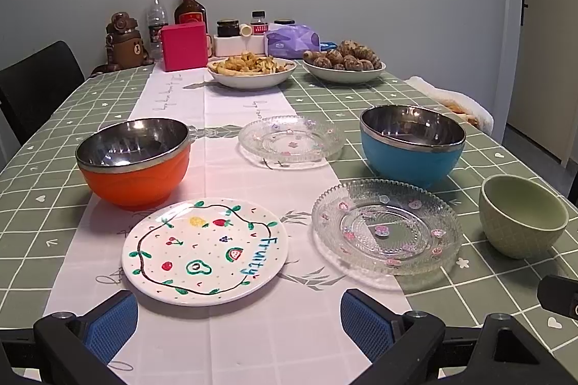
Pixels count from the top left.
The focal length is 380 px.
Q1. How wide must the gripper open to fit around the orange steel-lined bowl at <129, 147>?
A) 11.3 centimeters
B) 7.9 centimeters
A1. A)

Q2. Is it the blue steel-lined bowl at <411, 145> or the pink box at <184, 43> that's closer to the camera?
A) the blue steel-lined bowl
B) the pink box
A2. A)

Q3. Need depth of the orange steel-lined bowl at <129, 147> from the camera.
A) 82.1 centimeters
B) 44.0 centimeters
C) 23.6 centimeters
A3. B)

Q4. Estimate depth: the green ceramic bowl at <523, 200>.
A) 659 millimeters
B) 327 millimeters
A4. B)

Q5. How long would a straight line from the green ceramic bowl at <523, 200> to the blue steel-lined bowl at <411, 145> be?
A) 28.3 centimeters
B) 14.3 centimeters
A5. B)

